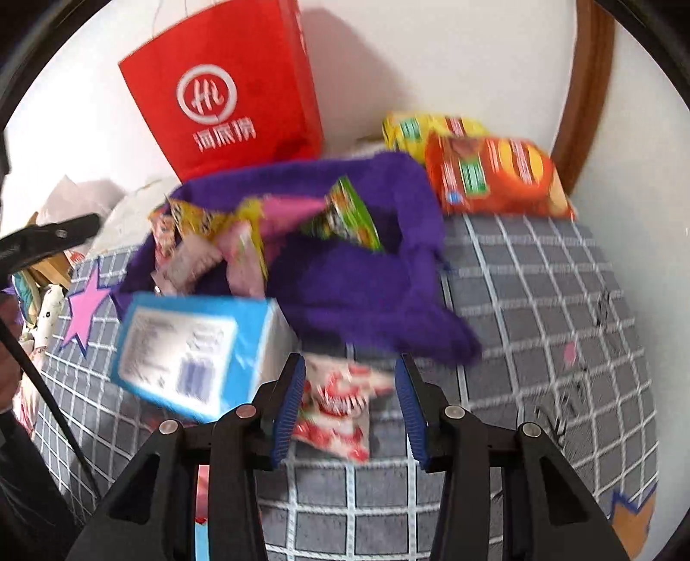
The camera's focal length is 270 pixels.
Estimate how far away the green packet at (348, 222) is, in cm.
23.6
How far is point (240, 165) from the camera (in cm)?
31.8
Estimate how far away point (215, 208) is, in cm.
31.4
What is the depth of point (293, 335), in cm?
20.2
